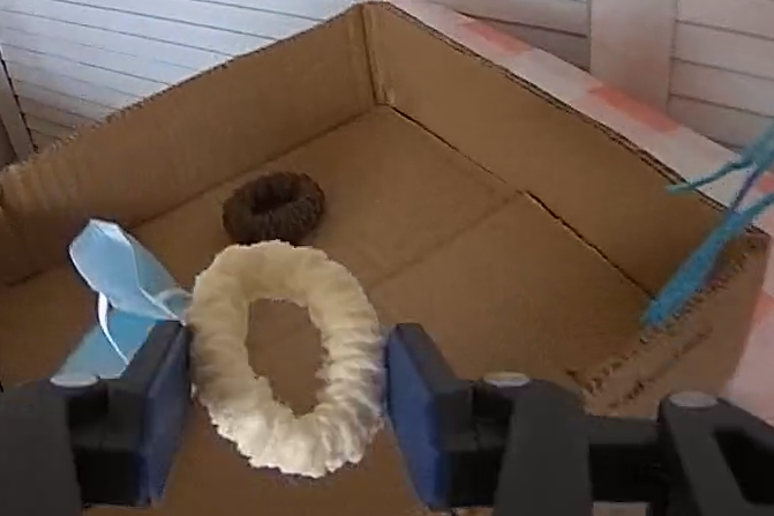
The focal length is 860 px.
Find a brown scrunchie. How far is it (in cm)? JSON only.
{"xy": [273, 204], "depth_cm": 40.9}
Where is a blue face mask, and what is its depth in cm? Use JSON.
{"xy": [115, 275], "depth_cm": 28.3}
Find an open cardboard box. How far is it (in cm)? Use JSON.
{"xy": [568, 122], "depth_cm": 33.4}
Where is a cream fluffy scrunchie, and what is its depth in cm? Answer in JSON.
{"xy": [225, 379], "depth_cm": 14.4}
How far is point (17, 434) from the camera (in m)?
0.087
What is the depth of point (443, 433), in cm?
10.3
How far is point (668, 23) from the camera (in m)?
0.450
